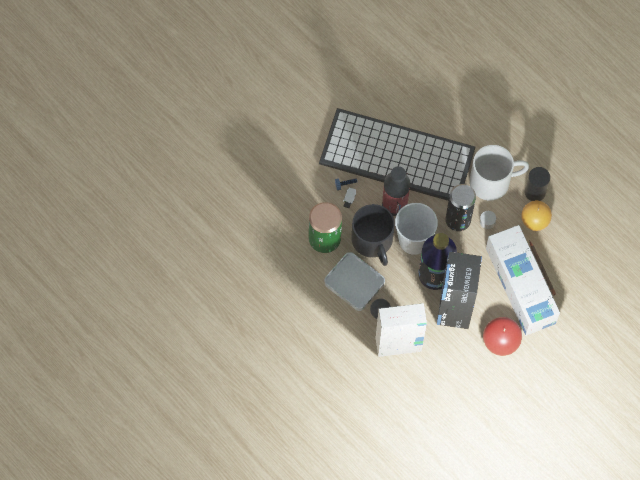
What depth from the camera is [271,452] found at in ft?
13.066

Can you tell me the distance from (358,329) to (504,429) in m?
0.354

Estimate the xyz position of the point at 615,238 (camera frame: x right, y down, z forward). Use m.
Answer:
(0.606, -0.003, 4.151)

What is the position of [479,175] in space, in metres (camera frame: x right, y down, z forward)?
(0.322, -0.130, 4.094)

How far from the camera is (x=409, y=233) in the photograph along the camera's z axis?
13.605 feet

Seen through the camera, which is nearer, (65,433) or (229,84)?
(65,433)

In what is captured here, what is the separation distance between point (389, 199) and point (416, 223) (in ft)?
0.277

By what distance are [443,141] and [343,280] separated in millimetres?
368

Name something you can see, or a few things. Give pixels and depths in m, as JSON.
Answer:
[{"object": "cup", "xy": [415, 226], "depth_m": 4.144}, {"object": "can", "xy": [325, 227], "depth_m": 4.023}]

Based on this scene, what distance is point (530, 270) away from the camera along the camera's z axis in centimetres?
404.7

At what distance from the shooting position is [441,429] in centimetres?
400.2

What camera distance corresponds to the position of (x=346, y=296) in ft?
13.443

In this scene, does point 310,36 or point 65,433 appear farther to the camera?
point 310,36

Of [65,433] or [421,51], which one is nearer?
[65,433]

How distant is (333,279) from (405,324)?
27.2 cm

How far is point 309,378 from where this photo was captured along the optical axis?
4038mm

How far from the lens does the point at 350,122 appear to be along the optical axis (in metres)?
4.223

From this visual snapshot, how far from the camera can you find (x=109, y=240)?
13.582 ft
